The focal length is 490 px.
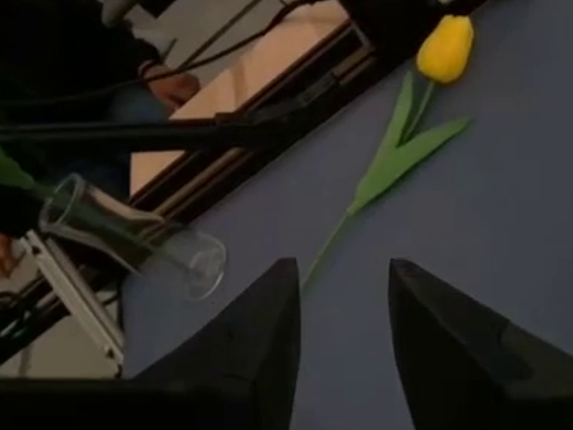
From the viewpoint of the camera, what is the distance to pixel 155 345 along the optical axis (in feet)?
1.449

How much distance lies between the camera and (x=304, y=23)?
1.662 ft

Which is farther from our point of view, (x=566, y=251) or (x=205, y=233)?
(x=205, y=233)

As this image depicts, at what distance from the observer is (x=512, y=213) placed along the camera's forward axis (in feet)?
0.937

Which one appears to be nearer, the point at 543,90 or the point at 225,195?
the point at 543,90

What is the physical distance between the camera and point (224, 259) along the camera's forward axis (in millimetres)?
432

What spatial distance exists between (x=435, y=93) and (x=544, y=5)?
9.3 cm

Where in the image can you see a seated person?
(9, 41)

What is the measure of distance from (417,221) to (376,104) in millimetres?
117

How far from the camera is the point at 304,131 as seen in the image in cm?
42.9

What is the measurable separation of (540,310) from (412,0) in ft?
0.792

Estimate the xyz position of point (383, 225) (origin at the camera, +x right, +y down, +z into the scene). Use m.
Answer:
(0.067, 0.007, 0.341)

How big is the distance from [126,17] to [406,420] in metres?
0.702

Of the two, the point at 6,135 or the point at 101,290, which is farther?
the point at 101,290

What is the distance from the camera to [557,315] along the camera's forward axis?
249 mm

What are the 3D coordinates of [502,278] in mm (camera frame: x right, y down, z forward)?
(121, 36, 274)

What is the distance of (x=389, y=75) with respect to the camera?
0.397m

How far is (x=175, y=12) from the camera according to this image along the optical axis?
0.757 m
